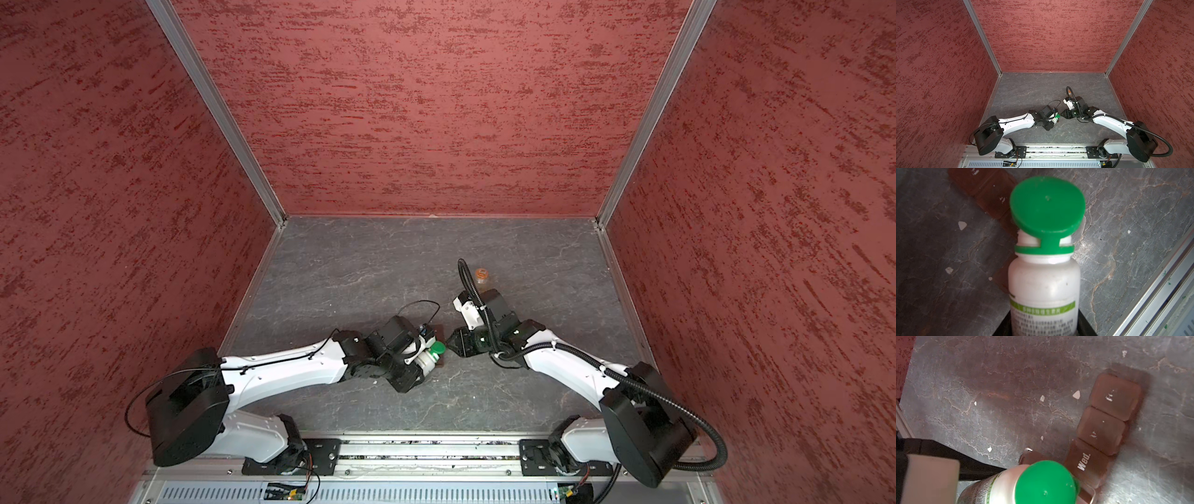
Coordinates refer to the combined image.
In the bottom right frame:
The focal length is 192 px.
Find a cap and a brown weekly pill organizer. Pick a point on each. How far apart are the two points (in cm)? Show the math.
Cap: at (1044, 493), depth: about 11.8 cm
Brown weekly pill organizer: at (1102, 434), depth: about 15.8 cm
Gap in the image plane: about 5.3 cm
Depth gap = 15.8 - 11.8 = 4.0 cm
Straight-line distance = sqrt(gap in the image plane^2 + depth gap^2) = sqrt(5.3^2 + 4.0^2) = 6.6 cm
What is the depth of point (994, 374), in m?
0.283
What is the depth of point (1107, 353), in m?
0.186
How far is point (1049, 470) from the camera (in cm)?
12.3
